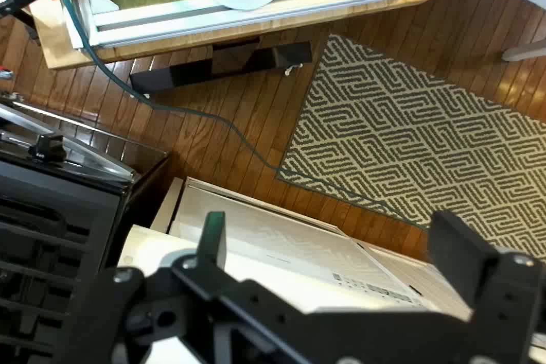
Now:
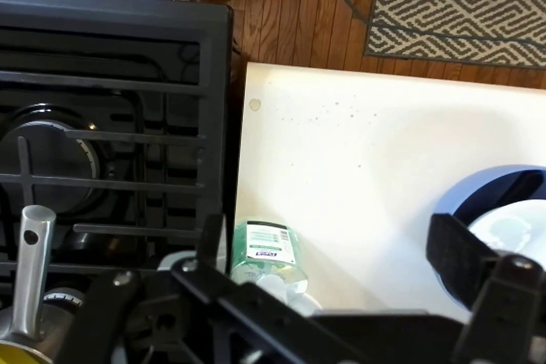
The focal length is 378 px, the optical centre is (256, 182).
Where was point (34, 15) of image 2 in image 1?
out of view
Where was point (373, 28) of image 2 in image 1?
[286, 159]
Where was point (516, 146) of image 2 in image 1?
hidden
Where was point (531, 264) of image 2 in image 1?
on the gripper
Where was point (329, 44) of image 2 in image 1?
[248, 163]
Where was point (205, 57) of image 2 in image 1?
[95, 227]
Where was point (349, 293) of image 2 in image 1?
out of view
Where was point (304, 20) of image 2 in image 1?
[232, 139]
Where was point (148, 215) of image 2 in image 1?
[22, 323]
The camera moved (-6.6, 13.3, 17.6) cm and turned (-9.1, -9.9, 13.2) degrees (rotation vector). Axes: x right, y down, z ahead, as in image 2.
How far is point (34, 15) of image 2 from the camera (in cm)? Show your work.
Same point in image 1: out of view, so can't triangulate
Depth by eye ≈ 34.6 cm
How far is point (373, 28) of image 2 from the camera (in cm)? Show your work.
Same point in image 1: (286, 159)
Lens distortion: small
With the camera's turn undone = (286, 159) rotated by (9.1, 9.9, -13.2) degrees = (341, 82)
Parallax in y = 82 - 28 = 54 px
Pixels from centre = 82 - 182 = -100 px
Depth = (focal length · move down - pixels from centre · move ahead) / parallax = (378 · 13.3 - (-100) · 17.6) / 54 = (5027.4 - (-1760)) / 54 = 6787.4 / 54 = 125.7 cm
